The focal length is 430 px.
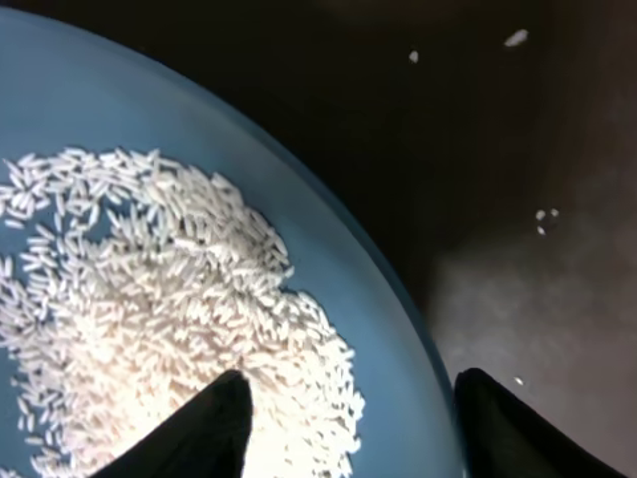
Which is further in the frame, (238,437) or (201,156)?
(201,156)

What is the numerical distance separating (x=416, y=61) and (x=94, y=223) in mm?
102

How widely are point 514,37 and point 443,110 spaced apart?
0.025m

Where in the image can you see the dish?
[55, 80]

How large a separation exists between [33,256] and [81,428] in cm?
5.9

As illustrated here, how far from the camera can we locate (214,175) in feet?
0.394

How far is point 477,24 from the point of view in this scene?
108mm

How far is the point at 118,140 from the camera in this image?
12.1 cm

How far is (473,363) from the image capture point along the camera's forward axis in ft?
0.425

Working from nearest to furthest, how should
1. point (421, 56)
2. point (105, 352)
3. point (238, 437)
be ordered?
point (238, 437) < point (421, 56) < point (105, 352)

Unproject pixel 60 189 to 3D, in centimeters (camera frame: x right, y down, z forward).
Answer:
(-7.4, -1.4, 12.9)

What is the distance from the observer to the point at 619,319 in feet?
0.395

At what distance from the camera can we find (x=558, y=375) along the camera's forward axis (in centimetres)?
12.7

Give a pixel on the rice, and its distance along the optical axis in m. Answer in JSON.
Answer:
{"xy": [147, 306], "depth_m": 0.131}

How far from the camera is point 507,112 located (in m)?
0.112

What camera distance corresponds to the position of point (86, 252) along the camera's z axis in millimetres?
132

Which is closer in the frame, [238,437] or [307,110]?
[238,437]

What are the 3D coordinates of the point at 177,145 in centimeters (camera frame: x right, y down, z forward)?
(-3.8, -2.5, 11.9)

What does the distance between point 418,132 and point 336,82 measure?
1.03 inches
